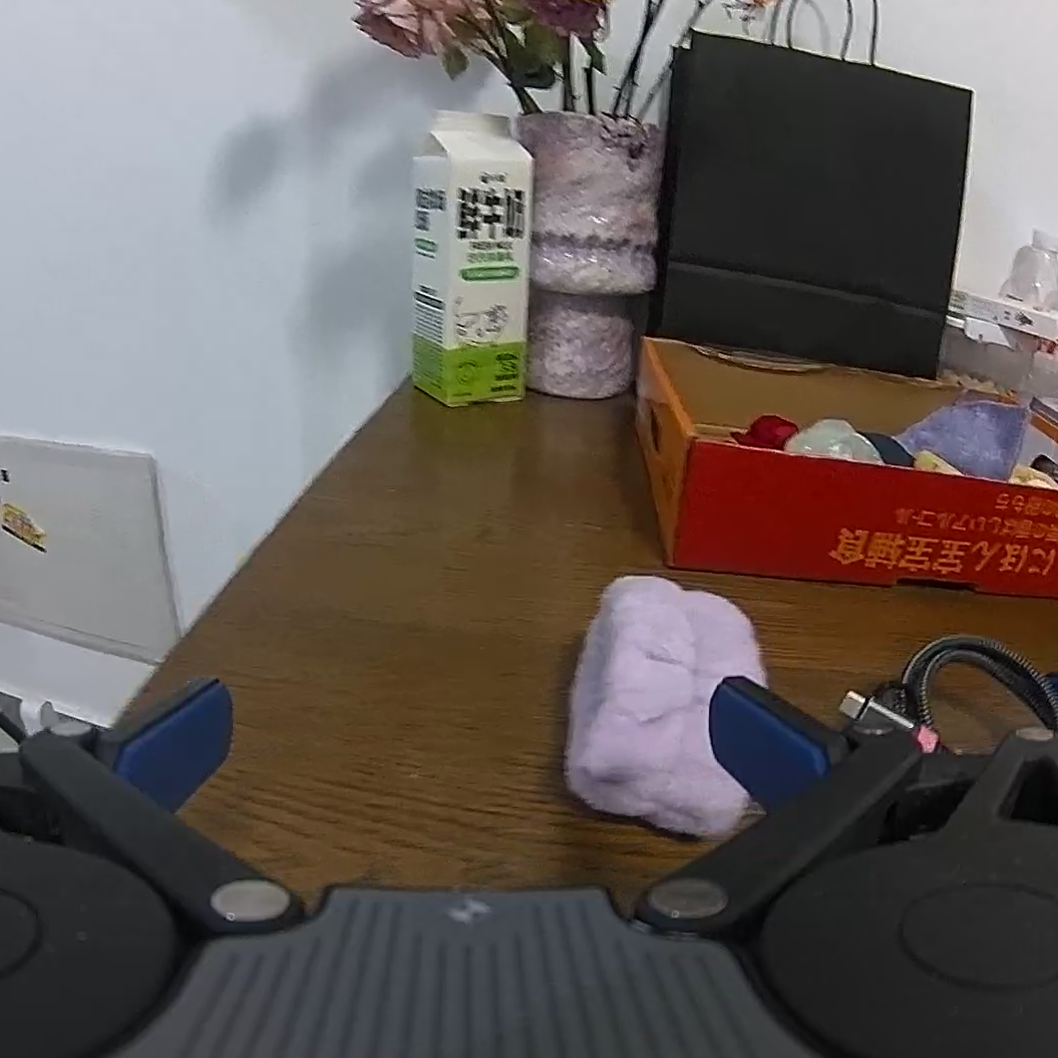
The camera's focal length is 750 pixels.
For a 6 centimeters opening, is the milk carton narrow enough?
no
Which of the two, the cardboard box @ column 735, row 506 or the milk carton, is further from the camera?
milk carton
